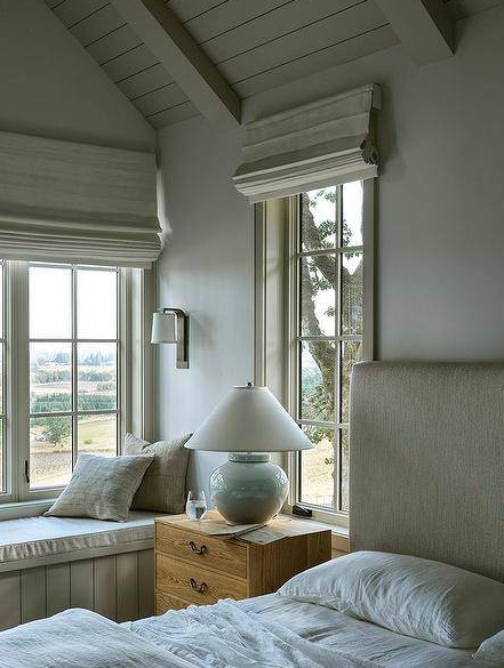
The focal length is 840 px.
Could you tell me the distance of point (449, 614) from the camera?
7.43 ft

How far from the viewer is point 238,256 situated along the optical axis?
12.9 ft

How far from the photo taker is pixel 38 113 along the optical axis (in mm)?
4144

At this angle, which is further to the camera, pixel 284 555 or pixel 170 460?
pixel 170 460

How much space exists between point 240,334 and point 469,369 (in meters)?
1.38

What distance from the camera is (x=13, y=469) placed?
4137 millimetres

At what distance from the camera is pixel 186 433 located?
13.9ft

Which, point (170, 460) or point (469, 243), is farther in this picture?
point (170, 460)

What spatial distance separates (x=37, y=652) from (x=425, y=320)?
1.72 meters

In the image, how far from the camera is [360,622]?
8.13 ft

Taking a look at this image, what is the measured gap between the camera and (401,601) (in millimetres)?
2400

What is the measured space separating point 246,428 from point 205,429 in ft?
0.60

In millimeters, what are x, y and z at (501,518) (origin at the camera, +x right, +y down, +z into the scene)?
(779, 579, 2622)

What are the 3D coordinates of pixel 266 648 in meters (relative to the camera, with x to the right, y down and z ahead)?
(0.04, 0.85, 2.24)

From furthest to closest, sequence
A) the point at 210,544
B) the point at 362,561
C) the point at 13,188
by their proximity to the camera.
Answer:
the point at 13,188
the point at 210,544
the point at 362,561

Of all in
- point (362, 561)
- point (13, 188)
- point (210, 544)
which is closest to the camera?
point (362, 561)

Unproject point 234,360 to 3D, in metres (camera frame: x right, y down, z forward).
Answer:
(-0.08, 0.12, 3.94)

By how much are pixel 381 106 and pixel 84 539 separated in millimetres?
2180

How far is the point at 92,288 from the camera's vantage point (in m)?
4.44

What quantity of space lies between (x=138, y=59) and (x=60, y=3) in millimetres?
459

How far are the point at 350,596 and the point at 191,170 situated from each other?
2423 millimetres

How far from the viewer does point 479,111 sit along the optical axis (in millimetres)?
2884

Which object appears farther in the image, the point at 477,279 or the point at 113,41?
the point at 113,41
